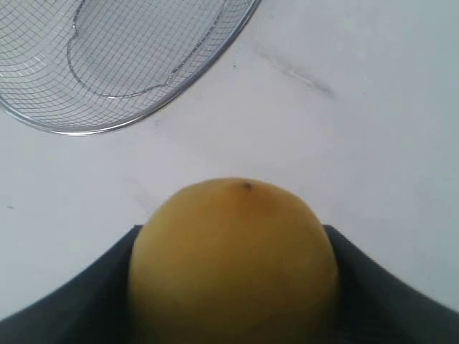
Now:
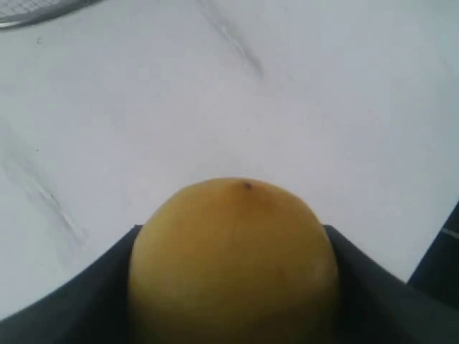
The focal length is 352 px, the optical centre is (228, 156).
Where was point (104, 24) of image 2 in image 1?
[197, 96]
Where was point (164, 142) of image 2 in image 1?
[262, 175]
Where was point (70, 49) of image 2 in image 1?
[177, 122]
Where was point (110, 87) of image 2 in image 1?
[210, 142]
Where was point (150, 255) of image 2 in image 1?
moved
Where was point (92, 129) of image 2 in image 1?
[204, 178]
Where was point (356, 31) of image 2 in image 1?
[417, 31]
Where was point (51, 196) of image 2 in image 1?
hidden
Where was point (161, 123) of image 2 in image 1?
[255, 160]
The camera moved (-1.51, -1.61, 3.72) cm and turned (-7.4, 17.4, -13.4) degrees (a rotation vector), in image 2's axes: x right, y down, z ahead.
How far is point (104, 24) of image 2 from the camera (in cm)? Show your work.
In image 1: (197, 96)
Lens distortion: small
Without the rotation = (197, 96) rotated by (7.4, -17.4, 13.4) degrees = (103, 22)
Disparity in y = 22 − 24 = -2 px, too small to triangulate
Depth ≈ 25.3 cm
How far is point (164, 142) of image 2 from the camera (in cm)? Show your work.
In image 1: (262, 175)
Lens distortion: small
Without the rotation = (262, 175) rotated by (7.4, -17.4, 13.4) degrees = (155, 124)
Disparity in y = 124 − 142 = -18 px
Pixels from centre = 124 − 156 = -32 px
Depth = (focal length × move down − pixels from centre × move ahead) / disparity = (352 × (-1.61) − (-32) × 3.72) / (-18) = (-566.72 − (-119.04)) / (-18) = -447.68 / (-18) = 24.9 cm
